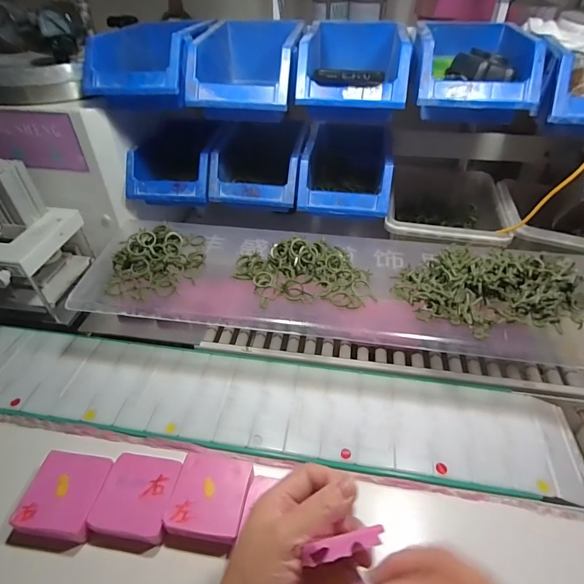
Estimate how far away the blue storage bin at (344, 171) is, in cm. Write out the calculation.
Edge pixels: (299, 170), (393, 170)
Real size ≈ 13.7 cm
Size in the image = 393 - 299 = 94 px
Focal length ≈ 390 px
Depth = focal length * real size / size in the image = 390 * 13.7 / 94 = 56.8 cm
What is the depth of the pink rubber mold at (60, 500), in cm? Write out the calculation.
Edge pixels: (75, 453), (43, 547)
Real size ≈ 9.4 cm
Size in the image = sqrt((75 - 43)^2 + (547 - 453)^2) = 99 px
Depth = focal length * real size / size in the image = 390 * 9.4 / 99 = 37.0 cm
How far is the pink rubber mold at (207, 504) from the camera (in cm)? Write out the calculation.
Edge pixels: (218, 454), (194, 551)
Real size ≈ 9.4 cm
Size in the image = sqrt((218 - 194)^2 + (551 - 454)^2) = 100 px
Depth = focal length * real size / size in the image = 390 * 9.4 / 100 = 36.7 cm
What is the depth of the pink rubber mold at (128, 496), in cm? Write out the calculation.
Edge pixels: (144, 455), (119, 549)
Real size ≈ 9.1 cm
Size in the image = sqrt((144 - 119)^2 + (549 - 455)^2) = 97 px
Depth = focal length * real size / size in the image = 390 * 9.1 / 97 = 36.6 cm
